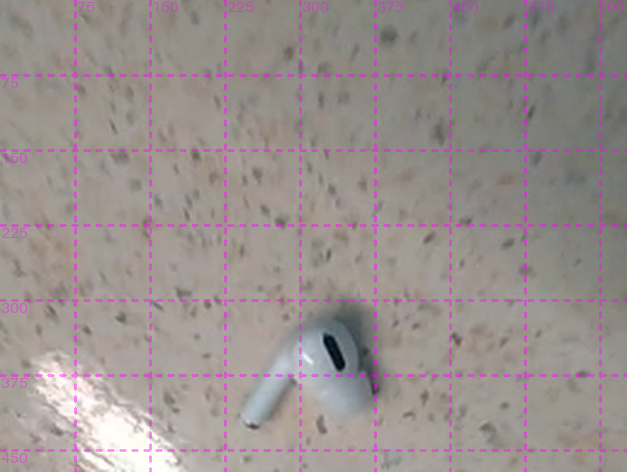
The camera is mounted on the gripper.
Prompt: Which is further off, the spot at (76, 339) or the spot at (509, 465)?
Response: The spot at (76, 339)

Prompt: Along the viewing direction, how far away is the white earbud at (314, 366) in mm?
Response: Around 203 mm

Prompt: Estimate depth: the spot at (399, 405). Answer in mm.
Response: Around 208 mm

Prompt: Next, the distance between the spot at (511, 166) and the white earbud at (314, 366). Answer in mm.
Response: Around 58 mm

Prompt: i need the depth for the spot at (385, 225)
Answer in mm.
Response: Around 212 mm

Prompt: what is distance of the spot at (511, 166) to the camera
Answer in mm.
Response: Around 204 mm

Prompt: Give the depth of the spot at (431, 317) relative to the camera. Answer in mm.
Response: Around 207 mm

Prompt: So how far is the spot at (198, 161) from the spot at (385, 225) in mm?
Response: Around 48 mm

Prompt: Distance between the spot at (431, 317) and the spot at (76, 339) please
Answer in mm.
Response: Around 90 mm

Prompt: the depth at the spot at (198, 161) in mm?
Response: Around 227 mm

